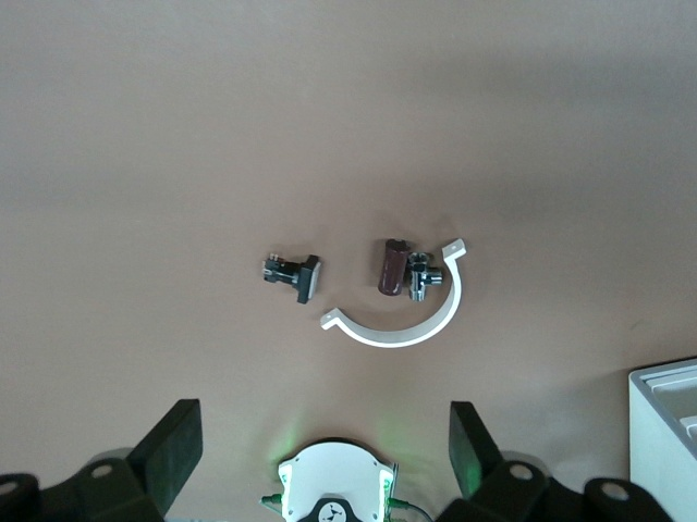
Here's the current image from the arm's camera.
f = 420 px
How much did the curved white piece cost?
Can't tell from the photo.
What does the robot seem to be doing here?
Probably picking up or sorting small parts.
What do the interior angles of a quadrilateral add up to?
They add up to 360 degrees.
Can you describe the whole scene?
A few small parts lie on a plain beige-grey surface, including a curved white piece, a dark brown cylinder and some shiny metal fittings. Black gripper fingers reach in from the bottom corners, with a white device showing green light between them. Part of a white container is visible at the right edge.
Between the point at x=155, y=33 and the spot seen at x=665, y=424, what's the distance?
0.692m
